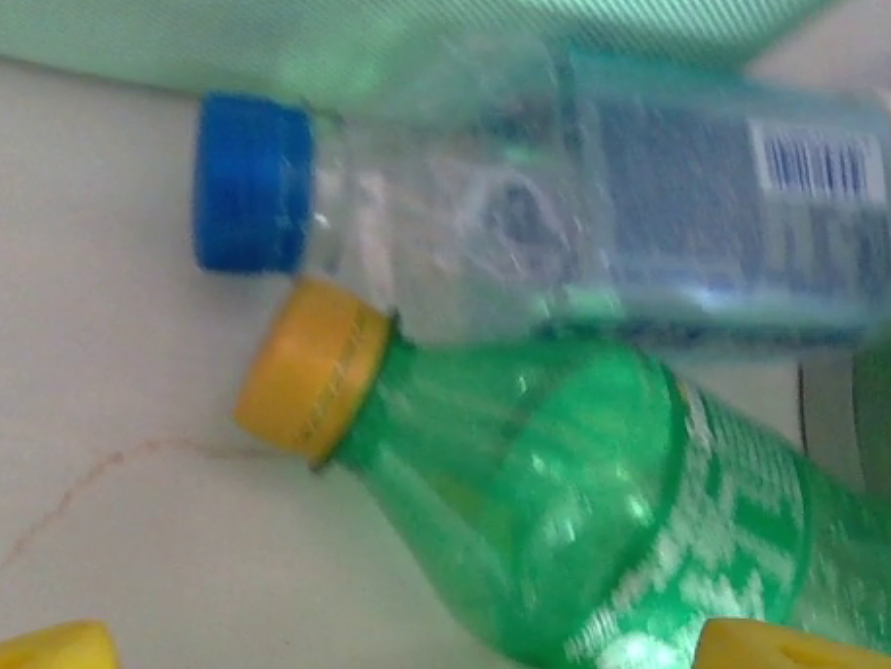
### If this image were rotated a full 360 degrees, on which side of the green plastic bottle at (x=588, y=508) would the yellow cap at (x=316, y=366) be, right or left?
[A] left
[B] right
[A] left

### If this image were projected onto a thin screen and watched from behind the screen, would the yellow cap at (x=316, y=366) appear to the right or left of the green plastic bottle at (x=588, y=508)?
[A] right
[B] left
[A] right

